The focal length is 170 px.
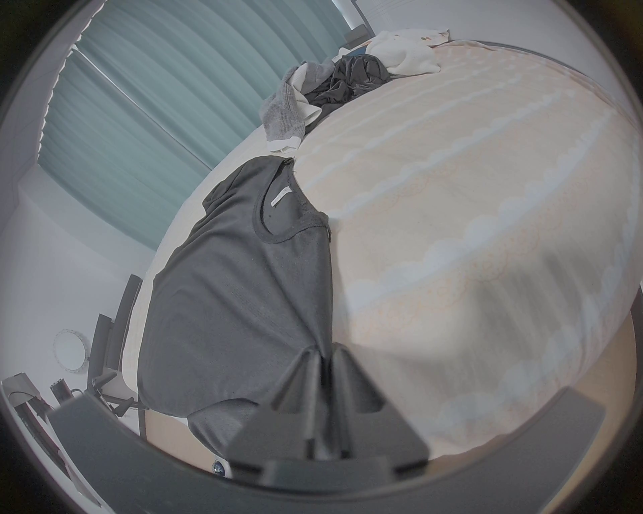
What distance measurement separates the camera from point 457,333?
2.50 inches

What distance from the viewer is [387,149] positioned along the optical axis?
0.155 meters

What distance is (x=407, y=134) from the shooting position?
151 millimetres

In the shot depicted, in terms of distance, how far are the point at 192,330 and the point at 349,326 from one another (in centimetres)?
20.0

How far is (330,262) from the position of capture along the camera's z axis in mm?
120

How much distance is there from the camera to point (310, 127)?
303 mm

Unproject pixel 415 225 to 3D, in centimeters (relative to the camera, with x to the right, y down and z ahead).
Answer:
(6.1, -2.0, 10.3)

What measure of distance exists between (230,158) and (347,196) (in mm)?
917

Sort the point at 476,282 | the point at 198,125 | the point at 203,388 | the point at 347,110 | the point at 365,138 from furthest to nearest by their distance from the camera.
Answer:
1. the point at 198,125
2. the point at 347,110
3. the point at 365,138
4. the point at 203,388
5. the point at 476,282

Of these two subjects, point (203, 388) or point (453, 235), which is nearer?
point (453, 235)

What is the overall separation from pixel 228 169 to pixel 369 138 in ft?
2.003

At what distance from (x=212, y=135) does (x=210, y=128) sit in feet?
0.213

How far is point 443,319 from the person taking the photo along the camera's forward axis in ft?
0.230

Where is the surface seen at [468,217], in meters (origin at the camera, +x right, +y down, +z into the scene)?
(0.090, -0.024, 0.085)

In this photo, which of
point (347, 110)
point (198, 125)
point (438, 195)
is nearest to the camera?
point (438, 195)

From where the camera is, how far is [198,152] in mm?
1231

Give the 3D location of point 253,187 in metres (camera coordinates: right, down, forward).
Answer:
(-0.114, -0.116, 0.269)

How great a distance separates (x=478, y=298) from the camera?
65 mm

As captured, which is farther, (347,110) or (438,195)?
(347,110)

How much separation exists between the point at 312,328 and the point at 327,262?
4.5 centimetres

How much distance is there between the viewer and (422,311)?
78 mm
